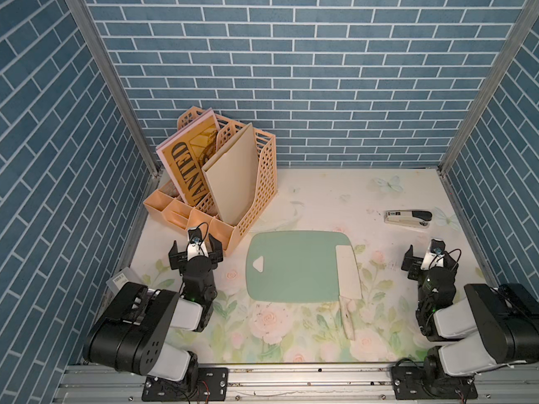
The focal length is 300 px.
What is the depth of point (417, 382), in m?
0.75
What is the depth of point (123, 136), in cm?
106.0
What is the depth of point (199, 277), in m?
0.68
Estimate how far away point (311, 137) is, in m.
1.16
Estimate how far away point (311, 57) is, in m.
0.93
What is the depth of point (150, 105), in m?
1.05
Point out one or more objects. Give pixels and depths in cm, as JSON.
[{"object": "yellow wanted poster book", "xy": [184, 153], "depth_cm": 92.3}, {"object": "peach plastic file organizer", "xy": [193, 113], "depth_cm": 104.8}, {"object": "aluminium front rail", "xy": [256, 387], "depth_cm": 77.2}, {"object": "beige folder", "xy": [232, 175], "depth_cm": 95.7}]
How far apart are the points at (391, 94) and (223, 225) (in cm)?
70.3
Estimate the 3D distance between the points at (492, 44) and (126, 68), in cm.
110.8
